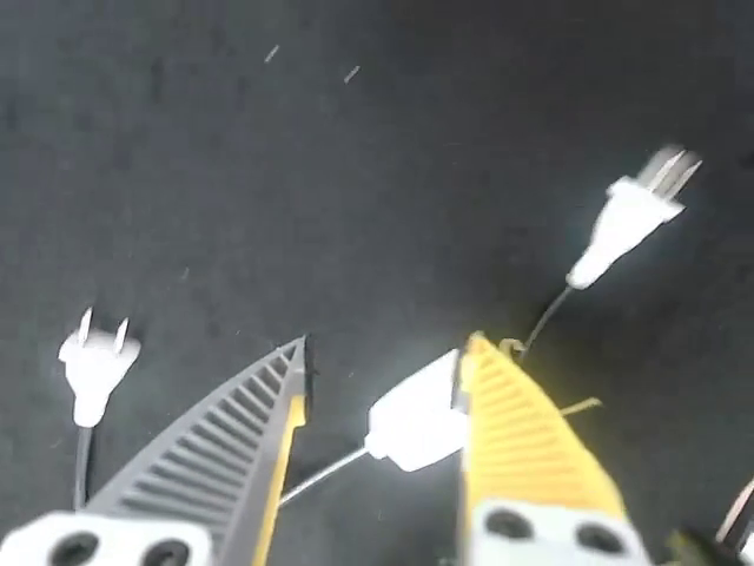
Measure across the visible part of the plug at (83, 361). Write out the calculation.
Real span ≈ 2.4 cm
Edge pixels: (61, 348), (118, 381)
Apparent span = √((118 − 61)² + (381 − 348)²) = 66 px
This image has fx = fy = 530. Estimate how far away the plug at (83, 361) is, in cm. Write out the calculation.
Depth = focal length × real span ÷ apparent span = 530 × 2.4 ÷ 66 = 19.3 cm
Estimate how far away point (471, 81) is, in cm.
17.1
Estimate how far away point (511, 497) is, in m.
0.081
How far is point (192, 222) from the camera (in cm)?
18.6
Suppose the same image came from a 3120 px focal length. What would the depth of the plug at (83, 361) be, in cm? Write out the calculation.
Depth = focal length × real span ÷ apparent span = 3120 × 2.4 ÷ 66 = 113.5 cm
